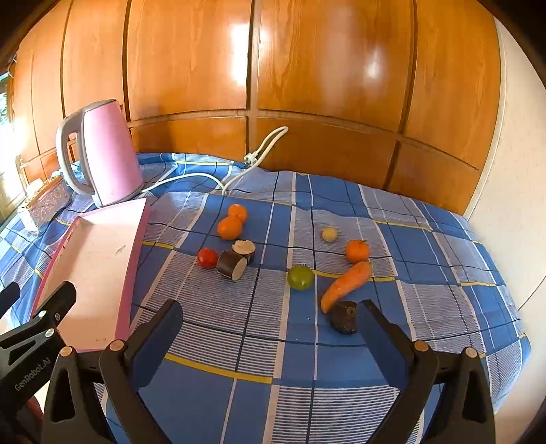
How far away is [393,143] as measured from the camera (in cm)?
43.8

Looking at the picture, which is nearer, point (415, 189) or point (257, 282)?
point (257, 282)

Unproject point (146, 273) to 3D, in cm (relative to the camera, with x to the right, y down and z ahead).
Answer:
(-17.2, 5.0, 25.8)

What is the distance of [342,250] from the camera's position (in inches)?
12.96

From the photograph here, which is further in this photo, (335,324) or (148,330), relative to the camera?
(335,324)

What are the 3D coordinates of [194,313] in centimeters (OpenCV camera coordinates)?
(-8.7, 8.8, 22.4)

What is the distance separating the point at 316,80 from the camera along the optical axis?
0.370 m

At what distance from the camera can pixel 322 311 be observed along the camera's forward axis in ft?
0.791

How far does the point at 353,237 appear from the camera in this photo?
0.353m

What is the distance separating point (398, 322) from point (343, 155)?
1.370 feet

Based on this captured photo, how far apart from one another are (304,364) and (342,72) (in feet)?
1.810

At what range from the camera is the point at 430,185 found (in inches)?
19.00

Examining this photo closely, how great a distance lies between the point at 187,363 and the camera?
0.177m

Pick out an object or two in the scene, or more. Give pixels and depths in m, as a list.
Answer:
- worktop (239,307): 0.238 m

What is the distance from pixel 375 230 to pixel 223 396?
36.9cm

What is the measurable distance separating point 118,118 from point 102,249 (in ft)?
0.905

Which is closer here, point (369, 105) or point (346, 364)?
point (346, 364)

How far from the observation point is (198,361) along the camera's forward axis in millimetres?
181
